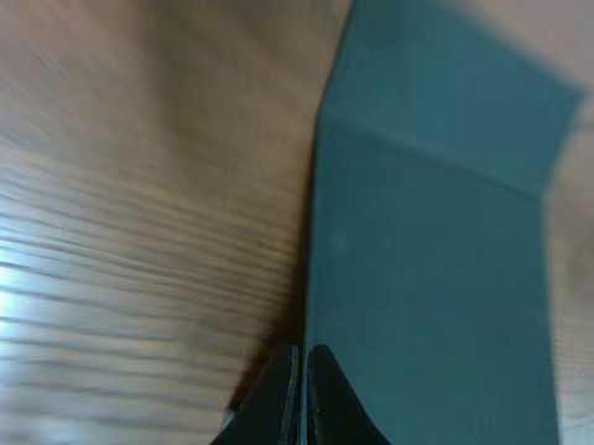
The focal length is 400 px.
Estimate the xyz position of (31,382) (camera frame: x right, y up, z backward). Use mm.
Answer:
(-114, -69, -171)

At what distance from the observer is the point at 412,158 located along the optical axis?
218 mm

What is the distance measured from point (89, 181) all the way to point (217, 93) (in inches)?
2.47

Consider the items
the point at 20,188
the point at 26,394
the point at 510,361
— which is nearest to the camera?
the point at 20,188

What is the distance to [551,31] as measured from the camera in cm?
25.0

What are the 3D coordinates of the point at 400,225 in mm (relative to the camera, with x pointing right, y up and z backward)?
(53, -2, -205)

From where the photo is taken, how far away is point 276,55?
0.582 ft

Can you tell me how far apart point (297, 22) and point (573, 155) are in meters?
0.243

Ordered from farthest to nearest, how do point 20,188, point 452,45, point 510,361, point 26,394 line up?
point 510,361 > point 452,45 > point 26,394 > point 20,188

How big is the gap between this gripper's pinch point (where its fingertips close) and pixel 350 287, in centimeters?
9.2

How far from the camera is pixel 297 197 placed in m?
0.203

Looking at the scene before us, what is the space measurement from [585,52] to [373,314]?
9.55 inches

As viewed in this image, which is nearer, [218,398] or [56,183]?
[56,183]

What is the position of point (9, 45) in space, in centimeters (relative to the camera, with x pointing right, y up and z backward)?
(-9.8, 6.0, -13.6)

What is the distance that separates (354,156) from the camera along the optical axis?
0.198 metres

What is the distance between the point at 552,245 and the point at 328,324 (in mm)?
243

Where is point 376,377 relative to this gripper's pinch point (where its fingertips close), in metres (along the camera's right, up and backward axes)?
(0.037, -0.038, -0.090)

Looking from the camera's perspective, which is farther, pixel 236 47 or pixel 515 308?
pixel 515 308

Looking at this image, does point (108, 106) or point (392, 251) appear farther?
point (392, 251)

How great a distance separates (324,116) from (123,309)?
0.130 metres

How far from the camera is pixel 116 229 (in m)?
0.169

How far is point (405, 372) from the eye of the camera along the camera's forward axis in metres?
0.194

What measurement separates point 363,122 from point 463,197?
80 millimetres

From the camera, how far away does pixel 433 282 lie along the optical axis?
212mm

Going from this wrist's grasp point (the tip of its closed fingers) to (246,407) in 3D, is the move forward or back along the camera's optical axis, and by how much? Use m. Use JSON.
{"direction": "back", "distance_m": 0.031}

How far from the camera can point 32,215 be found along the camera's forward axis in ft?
0.504

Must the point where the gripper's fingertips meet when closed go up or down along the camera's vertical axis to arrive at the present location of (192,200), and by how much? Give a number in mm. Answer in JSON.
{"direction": "up", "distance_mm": 44}
